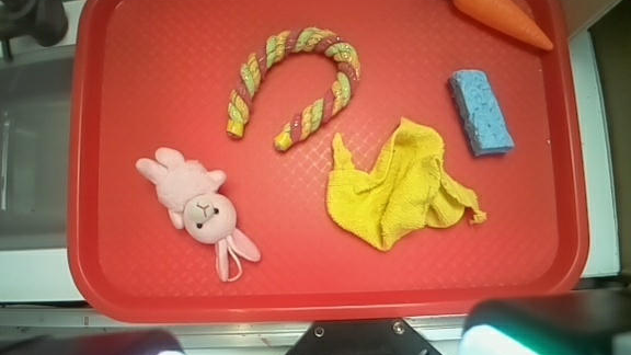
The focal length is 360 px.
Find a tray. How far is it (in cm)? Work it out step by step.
Location: (99, 122)
Edge pixels: (70, 140), (578, 140)
Apparent size = 578 − 70 = 508 px
Actual size ≈ 40.5 cm
Depth = focal length × actual size ÷ apparent size = 360 × 40.5 ÷ 508 = 28.7 cm
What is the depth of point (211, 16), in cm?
29.1
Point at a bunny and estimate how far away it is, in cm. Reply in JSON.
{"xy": [197, 208], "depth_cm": 24.9}
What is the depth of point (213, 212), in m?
0.250
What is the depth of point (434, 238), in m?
0.283
